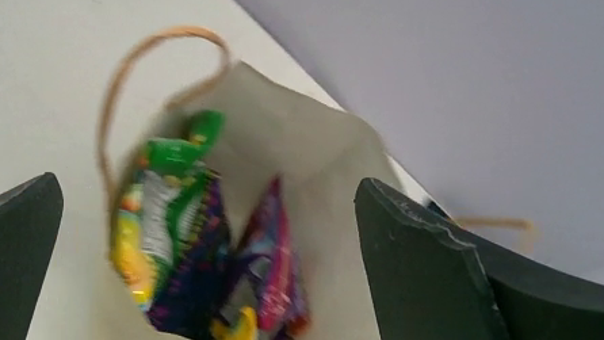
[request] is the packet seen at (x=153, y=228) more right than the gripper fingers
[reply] no
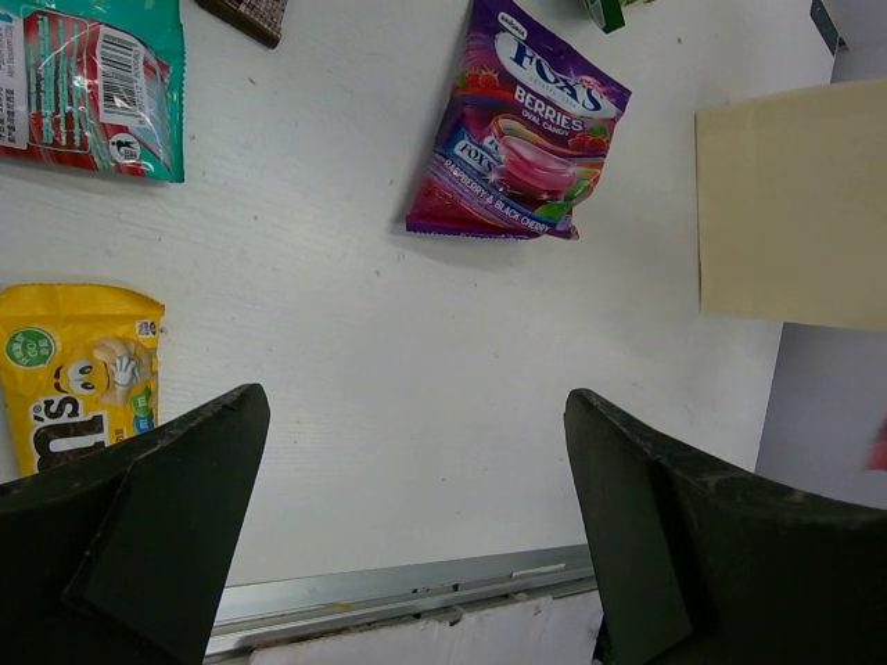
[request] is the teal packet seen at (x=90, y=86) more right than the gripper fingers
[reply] no
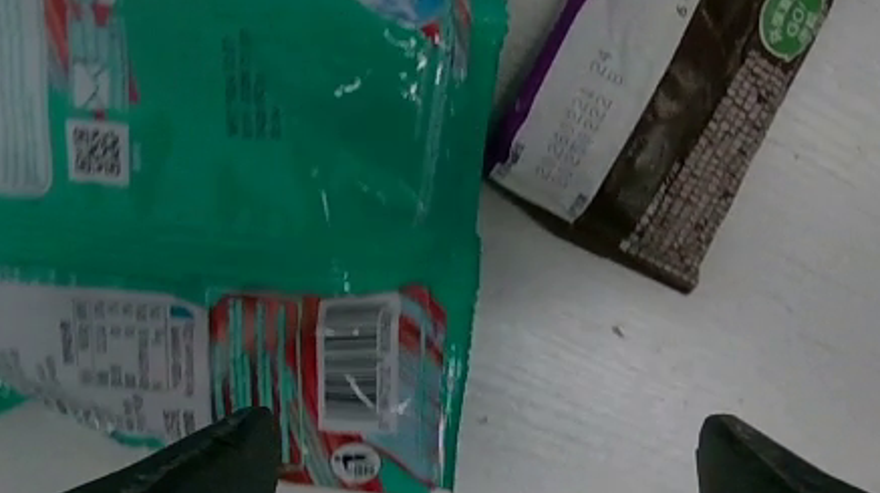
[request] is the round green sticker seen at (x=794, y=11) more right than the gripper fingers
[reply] yes
